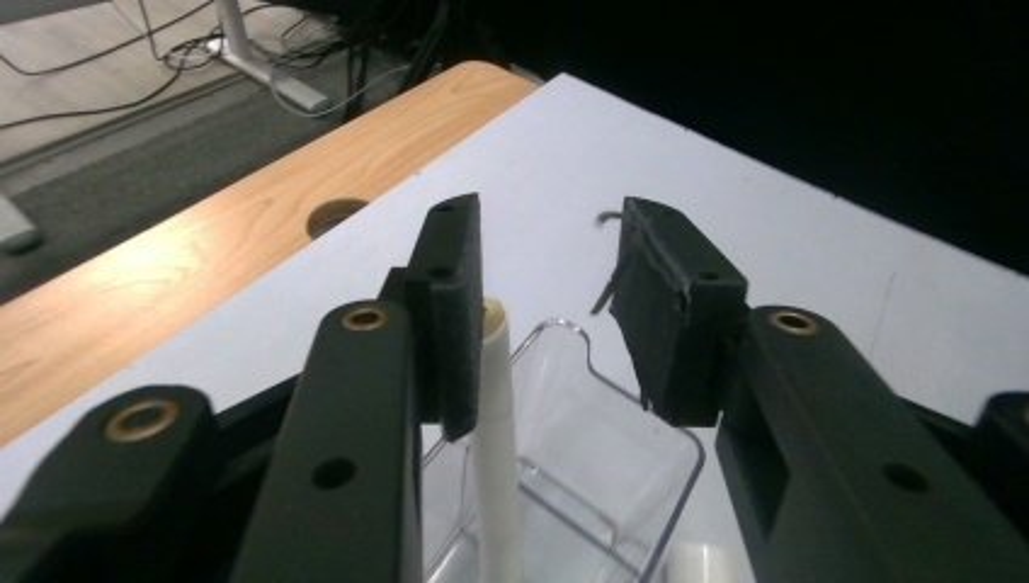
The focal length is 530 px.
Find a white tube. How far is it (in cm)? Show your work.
Position in the image: (493, 462)
Edges: (473, 442), (514, 440)
Apparent size = √((514 − 473)² + (442 − 440)²) = 41 px
Actual size ≈ 1.0 cm
Depth = focal length × actual size / apparent size = 530 × 1.0 / 41 = 12.9 cm
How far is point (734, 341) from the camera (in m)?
0.085
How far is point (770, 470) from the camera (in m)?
0.075
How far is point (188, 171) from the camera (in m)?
1.267
